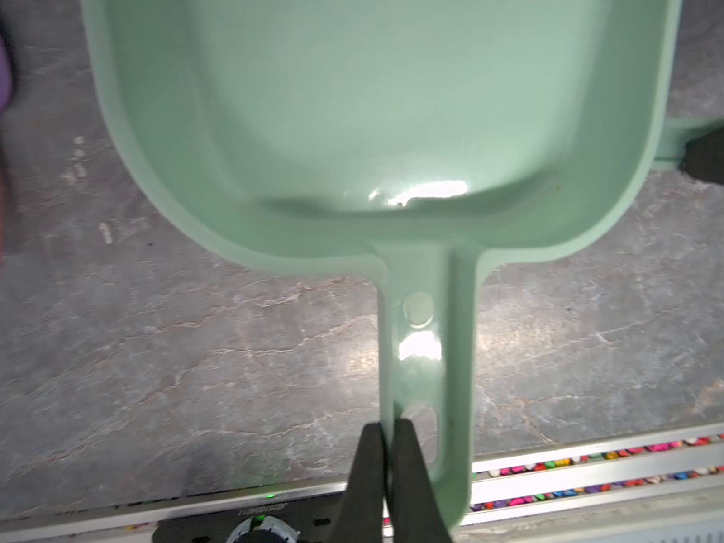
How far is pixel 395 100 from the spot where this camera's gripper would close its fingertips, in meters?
0.109

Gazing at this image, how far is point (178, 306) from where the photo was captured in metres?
0.269

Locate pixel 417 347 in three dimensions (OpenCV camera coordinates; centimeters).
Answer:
(1.7, 2.2, 9.3)

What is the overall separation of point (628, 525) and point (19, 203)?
0.595m

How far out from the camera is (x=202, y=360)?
275 millimetres

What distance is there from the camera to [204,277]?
0.264 metres

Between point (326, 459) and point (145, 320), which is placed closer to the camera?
point (145, 320)

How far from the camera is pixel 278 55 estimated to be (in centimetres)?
10.7

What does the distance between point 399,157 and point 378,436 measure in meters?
0.090

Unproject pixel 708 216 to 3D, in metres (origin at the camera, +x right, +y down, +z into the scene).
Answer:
(0.285, -0.042, 0.233)

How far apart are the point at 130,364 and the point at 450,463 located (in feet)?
0.964

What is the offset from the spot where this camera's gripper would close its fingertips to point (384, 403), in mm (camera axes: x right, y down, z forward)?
(2, -13, -4)

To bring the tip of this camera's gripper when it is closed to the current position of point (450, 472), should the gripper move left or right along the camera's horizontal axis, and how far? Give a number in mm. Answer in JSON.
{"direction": "right", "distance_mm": 23}

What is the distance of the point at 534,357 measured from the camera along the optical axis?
25.7cm

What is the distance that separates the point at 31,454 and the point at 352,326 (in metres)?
0.313

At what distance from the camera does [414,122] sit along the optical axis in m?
0.112

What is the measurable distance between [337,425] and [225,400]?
0.101m

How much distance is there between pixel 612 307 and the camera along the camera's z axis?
24.7 centimetres

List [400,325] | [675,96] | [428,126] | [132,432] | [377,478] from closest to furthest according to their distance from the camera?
[377,478]
[400,325]
[428,126]
[675,96]
[132,432]

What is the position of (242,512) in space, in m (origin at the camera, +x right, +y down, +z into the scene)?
(-0.108, 0.205, 0.288)

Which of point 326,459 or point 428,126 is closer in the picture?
point 428,126

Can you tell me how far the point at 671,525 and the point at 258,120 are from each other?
45.8 cm

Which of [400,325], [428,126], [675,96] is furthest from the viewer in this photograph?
[675,96]

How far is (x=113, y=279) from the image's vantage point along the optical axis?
0.269m

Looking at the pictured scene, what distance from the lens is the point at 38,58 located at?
0.248 meters

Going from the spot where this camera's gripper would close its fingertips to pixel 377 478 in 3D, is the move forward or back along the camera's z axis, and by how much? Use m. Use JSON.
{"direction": "back", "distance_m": 0.023}
